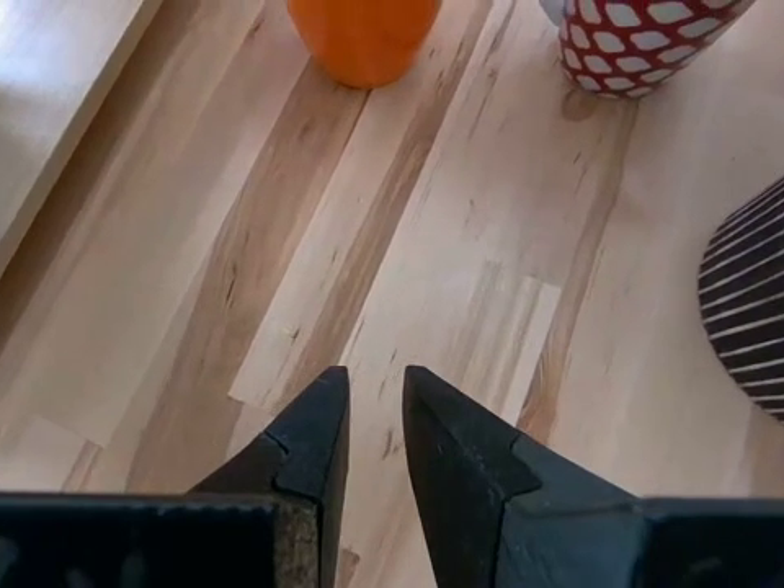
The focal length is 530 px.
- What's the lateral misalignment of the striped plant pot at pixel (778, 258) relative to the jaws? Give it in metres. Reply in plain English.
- With respect to the gripper tips, the lateral displacement of the striped plant pot at pixel (778, 258) is 0.160 m to the right.
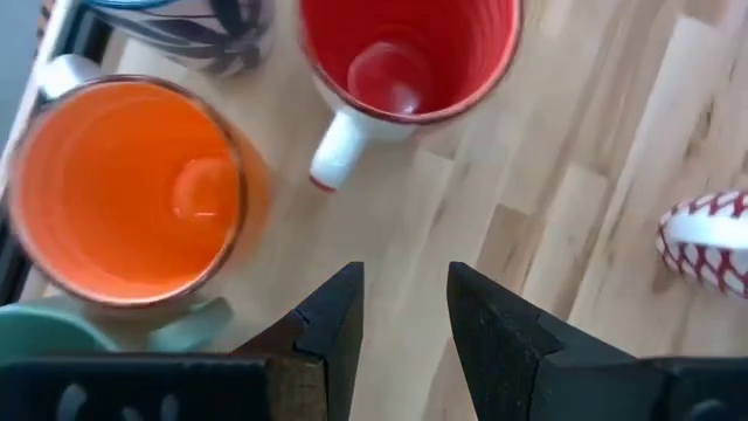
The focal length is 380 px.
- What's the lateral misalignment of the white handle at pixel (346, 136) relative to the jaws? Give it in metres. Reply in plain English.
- With respect to the gripper tips, the lateral displacement of the white handle at pixel (346, 136) is 0.022 m to the left.
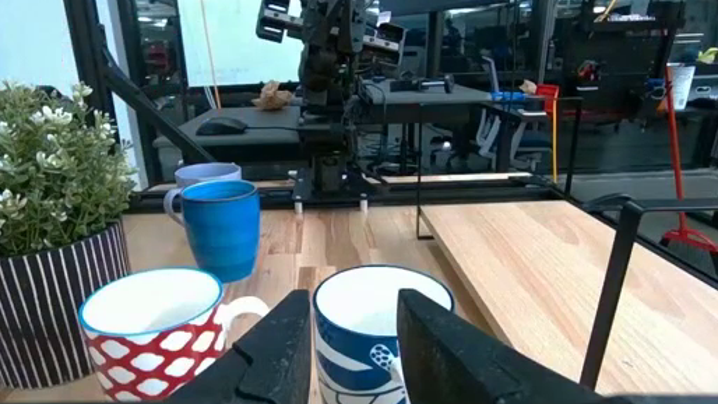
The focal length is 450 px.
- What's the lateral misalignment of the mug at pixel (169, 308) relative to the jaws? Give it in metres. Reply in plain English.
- With respect to the gripper tips, the lateral displacement of the mug at pixel (169, 308) is 0.112 m to the left.
